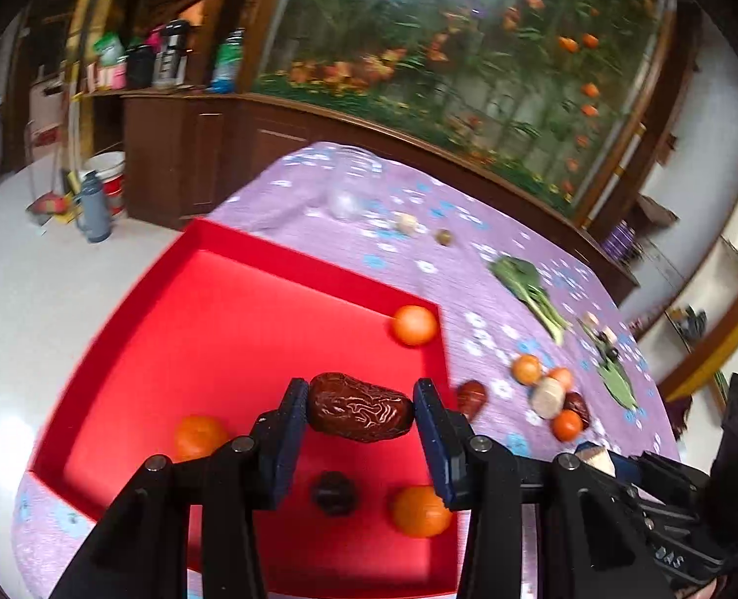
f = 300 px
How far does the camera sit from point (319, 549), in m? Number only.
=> 0.122
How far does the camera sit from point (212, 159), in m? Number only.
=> 1.198
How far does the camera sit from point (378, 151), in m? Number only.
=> 1.202
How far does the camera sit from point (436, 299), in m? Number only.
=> 0.336
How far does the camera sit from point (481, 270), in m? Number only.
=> 0.429
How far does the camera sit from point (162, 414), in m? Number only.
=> 0.140
